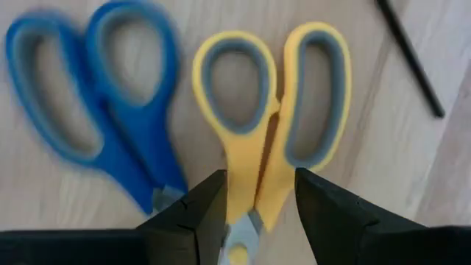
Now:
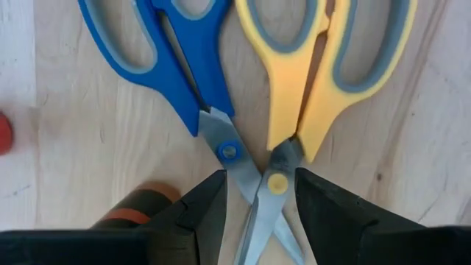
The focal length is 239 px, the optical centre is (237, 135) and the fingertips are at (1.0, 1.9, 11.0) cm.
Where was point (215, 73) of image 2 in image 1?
[168, 154]
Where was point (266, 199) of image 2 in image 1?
out of view
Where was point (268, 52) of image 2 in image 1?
[224, 132]
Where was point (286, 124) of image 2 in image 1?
[243, 200]
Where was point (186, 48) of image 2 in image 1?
[136, 134]
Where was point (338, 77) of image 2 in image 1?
[291, 153]
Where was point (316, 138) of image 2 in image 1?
[273, 210]
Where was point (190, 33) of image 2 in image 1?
[139, 120]
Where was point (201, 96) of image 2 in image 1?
[152, 175]
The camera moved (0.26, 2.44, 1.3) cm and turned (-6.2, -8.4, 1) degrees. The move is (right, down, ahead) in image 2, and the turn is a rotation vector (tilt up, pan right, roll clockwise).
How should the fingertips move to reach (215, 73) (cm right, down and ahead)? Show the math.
Match in image 1: (168, 154)
Lens distortion: small
Corrected for the turn = (168, 154) rotated by (6.2, 8.4, -1) degrees = (205, 129)
Shift in y = 129 - 73 = 56 px
Pixels from centre = 129 - 135 = -6 px
Depth = (focal length * move down - pixels from centre * move ahead) / shift = (239 * 2.44 - (-6) * 1.3) / 56 = (583.16 - (-7.8)) / 56 = 590.96 / 56 = 10.6 cm
Right of the camera = (x - centre x) * depth / focal length = (215 - 237) * 10.6 / 239 = -1.0 cm
Down from the camera = (y - centre y) * depth / focal length = (73 - 135) * 10.6 / 239 = -2.7 cm
From the fingertips = (right, down, depth) - fingertips = (-1.0, -2.7, 10.6) - (1.0, 1.9, 11.0) = (-2.0, -4.6, -0.4) cm
Between the fingers? no
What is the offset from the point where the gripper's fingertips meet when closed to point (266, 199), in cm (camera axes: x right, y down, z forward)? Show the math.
Match in image 1: out of view, so can't triangulate
Estimated depth: about 11.8 cm
Right of the camera = (x - centre x) * depth / focal length = (266 - 237) * 11.8 / 239 = 1.4 cm
Down from the camera = (y - centre y) * depth / focal length = (199 - 135) * 11.8 / 239 = 3.2 cm
From the fingertips = (right, down, depth) - fingertips = (1.4, 3.2, 11.8) - (1.0, 1.9, 11.0) = (0.4, 1.3, 0.8) cm
Between the fingers? maybe
